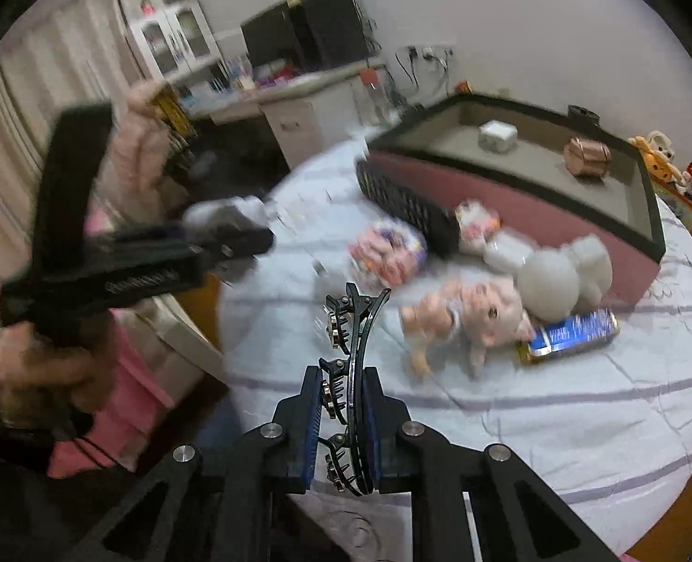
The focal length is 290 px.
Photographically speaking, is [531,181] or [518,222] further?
[518,222]

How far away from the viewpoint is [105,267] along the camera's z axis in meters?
0.09

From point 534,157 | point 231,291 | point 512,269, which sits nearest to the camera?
point 512,269

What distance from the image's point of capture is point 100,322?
12.0cm

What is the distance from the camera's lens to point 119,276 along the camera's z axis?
9.2cm

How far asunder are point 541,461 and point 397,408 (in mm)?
106

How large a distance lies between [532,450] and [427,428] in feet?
0.32

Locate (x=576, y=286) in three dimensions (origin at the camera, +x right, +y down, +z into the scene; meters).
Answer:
(0.140, 0.000, 0.133)

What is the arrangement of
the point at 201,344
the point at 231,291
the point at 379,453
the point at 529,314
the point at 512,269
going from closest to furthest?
1. the point at 379,453
2. the point at 529,314
3. the point at 512,269
4. the point at 231,291
5. the point at 201,344

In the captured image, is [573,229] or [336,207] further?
[336,207]

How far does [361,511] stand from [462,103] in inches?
18.92

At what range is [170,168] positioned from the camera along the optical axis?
138.8 cm

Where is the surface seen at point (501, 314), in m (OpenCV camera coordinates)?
(0.086, 0.017, 0.141)

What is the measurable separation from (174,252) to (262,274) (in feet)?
0.45

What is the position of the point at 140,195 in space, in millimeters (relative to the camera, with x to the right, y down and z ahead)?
(-1263, -561, 1398)

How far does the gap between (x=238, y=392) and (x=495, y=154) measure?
369mm

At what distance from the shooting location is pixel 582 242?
0.451 ft

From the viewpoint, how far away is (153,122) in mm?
1166

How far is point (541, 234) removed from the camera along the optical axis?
184 millimetres

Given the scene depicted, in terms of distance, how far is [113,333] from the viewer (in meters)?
0.13

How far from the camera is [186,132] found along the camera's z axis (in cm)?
143.6

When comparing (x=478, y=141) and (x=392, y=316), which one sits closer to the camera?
(x=392, y=316)

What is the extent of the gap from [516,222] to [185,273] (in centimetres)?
22.5
